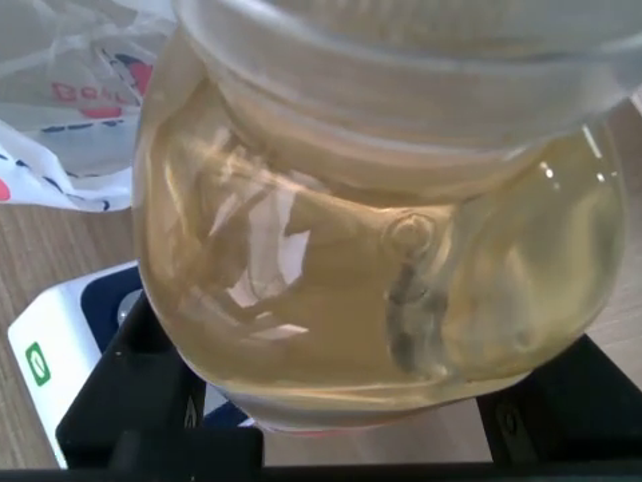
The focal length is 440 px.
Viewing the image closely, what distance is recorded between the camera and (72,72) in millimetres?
284

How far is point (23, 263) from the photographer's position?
0.684 ft

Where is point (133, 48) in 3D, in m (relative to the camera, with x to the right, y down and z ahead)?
(-0.149, -0.152, 0.326)

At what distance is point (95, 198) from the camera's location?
17.1cm

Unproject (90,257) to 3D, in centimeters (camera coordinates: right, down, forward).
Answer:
(-13.1, 1.0, 23.3)

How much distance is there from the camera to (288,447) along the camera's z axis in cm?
27.3

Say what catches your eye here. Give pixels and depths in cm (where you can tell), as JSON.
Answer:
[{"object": "scanner", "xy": [63, 351], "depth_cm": 16.0}, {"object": "bottle", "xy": [383, 268]}, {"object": "bag", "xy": [10, 121]}]

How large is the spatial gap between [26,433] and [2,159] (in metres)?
0.119

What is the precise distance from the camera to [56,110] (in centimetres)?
26.4

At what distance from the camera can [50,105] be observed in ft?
0.865

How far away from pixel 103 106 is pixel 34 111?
0.047m

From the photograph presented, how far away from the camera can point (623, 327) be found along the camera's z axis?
38.5 centimetres

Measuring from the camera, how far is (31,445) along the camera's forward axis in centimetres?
17.7

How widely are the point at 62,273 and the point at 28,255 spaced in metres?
0.019
